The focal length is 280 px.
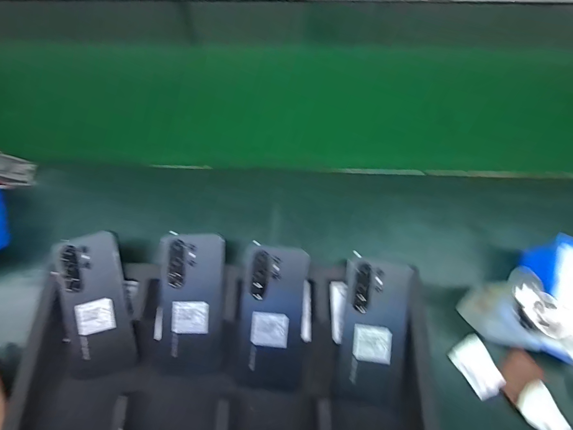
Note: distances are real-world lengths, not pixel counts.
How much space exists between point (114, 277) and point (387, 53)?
71.5 centimetres

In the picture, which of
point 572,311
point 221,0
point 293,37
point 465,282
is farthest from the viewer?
point 293,37

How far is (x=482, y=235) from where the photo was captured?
1.318 feet

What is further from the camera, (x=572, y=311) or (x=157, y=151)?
(x=157, y=151)

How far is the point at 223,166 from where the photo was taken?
2.337 ft

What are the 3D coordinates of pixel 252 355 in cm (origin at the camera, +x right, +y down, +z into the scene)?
(-4.1, 17.1, 33.8)

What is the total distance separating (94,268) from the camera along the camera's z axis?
35.5 cm

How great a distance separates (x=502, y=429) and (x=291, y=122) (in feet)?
2.262

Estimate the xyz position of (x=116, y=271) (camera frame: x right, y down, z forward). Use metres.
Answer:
(-0.218, 0.073, 0.355)

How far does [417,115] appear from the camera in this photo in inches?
25.88

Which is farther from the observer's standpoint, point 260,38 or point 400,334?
point 260,38

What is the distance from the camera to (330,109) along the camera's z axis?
2.393 ft

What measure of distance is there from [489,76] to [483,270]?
42.0 centimetres

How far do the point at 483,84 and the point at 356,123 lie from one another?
0.272 meters

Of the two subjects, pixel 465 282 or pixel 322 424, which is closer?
pixel 322 424

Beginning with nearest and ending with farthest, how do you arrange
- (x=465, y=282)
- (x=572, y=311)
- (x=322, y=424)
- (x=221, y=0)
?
(x=322, y=424)
(x=465, y=282)
(x=572, y=311)
(x=221, y=0)

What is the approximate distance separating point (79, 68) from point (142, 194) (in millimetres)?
257

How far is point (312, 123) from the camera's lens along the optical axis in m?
0.742

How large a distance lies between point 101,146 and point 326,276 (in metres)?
0.454

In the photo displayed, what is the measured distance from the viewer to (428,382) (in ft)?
1.050

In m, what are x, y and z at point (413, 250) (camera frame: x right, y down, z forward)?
(0.176, 0.049, 0.385)

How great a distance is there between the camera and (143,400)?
333mm

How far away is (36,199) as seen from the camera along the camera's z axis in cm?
43.8
